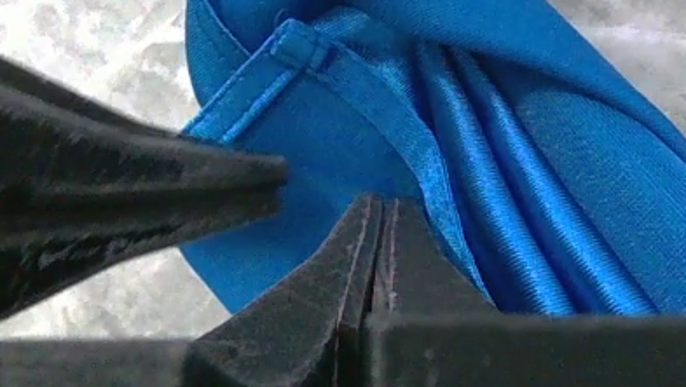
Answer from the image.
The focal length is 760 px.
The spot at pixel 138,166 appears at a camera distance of 4.6 inches.
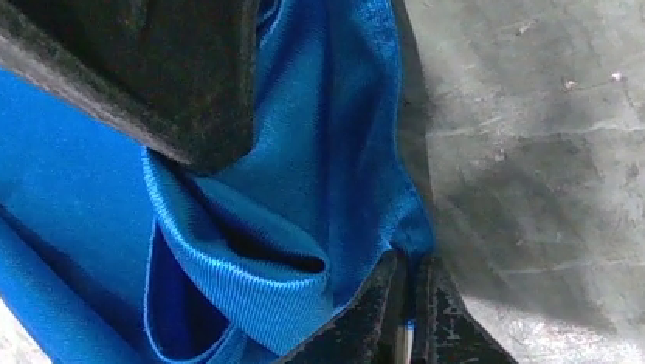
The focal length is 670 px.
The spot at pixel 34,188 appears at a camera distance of 7.4 inches.
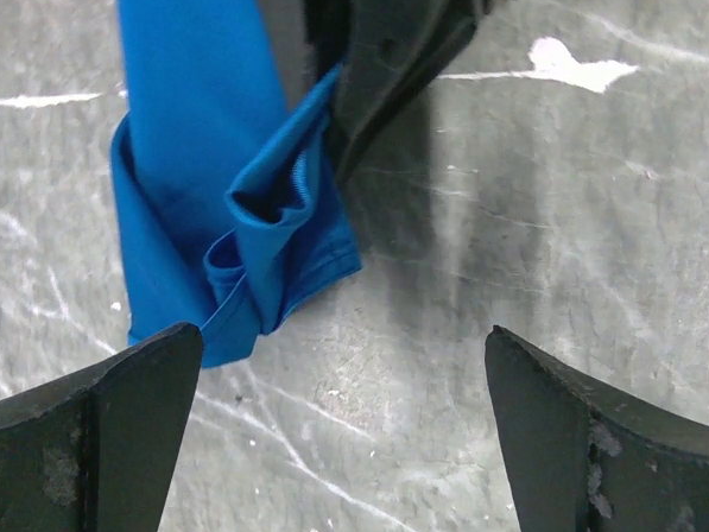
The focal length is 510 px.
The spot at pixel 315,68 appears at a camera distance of 5.8 inches.
